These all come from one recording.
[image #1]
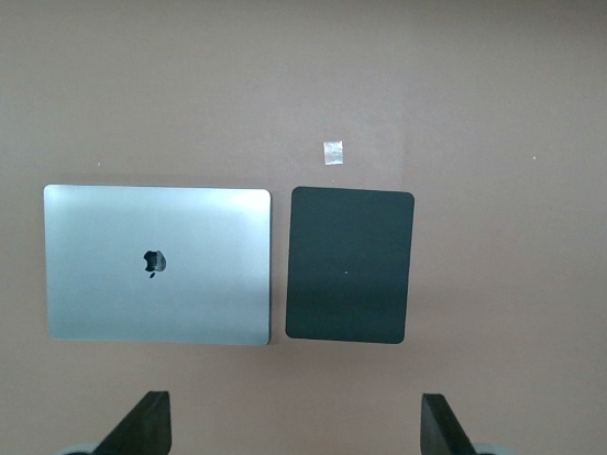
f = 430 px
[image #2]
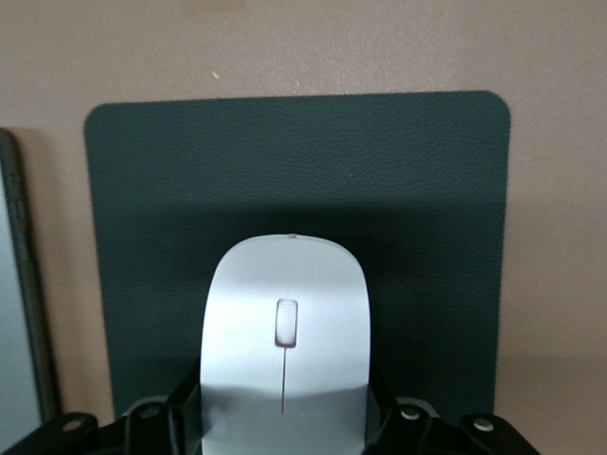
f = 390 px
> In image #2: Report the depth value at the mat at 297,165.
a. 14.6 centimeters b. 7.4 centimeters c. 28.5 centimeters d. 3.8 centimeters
a
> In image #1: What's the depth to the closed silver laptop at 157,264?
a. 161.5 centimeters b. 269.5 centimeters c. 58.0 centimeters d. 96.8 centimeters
c
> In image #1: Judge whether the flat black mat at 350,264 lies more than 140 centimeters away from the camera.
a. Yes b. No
b
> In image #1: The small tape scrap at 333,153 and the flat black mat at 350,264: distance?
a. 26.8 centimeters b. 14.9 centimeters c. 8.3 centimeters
b
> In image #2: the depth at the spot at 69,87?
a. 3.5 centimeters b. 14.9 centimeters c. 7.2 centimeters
b
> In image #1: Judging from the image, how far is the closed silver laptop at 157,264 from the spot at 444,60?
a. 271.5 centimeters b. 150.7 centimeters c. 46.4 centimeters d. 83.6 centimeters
c
